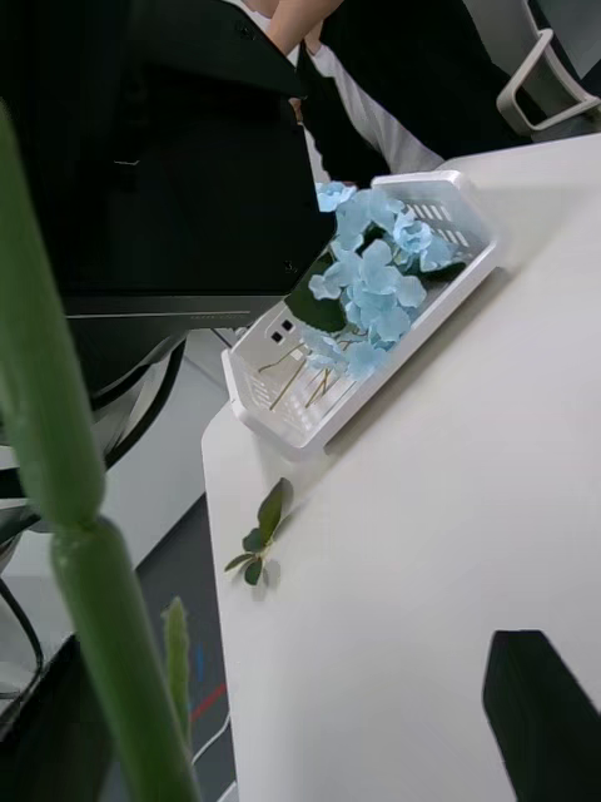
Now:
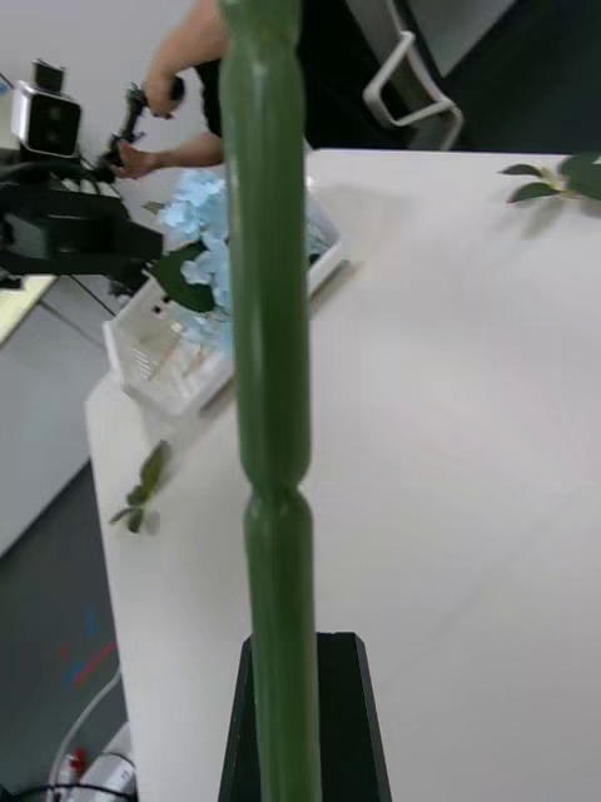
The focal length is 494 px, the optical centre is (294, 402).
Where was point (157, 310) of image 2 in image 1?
[277, 336]
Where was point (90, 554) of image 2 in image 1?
[203, 591]
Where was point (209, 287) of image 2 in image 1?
[340, 303]
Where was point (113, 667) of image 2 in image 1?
[221, 715]
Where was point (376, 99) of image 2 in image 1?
[511, 104]
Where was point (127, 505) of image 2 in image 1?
[243, 551]
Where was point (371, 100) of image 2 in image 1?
[505, 106]
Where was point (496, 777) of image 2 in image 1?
out of view
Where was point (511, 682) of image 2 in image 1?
out of view
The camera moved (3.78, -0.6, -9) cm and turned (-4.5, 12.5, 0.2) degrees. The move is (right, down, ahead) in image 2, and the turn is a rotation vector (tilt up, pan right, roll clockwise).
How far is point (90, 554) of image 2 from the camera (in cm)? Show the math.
Match in image 1: (203, 591)
Lens distortion: small
Without the rotation = (203, 591) rotated by (4.5, -12.5, -0.2) degrees = (90, 559)
Shift in y = 559 − 554 = 5 px, too small to triangulate
Estimated depth ≈ 213.6 cm
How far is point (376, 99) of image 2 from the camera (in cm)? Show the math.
Match in image 1: (511, 104)
Lens distortion: small
Without the rotation = (511, 104) rotated by (4.5, -12.5, -0.2) degrees = (398, 71)
Shift in y = 71 − 99 = -28 px
Pixels from centre = 71 − 402 = -331 px
Depth = (focal length × move down − pixels from centre × move ahead) / shift = (494 × (-0.6) − (-331) × (-9)) / (-28) = (-296.4 − 2979) / (-28) = -3275.4 / (-28) = 117.0 cm
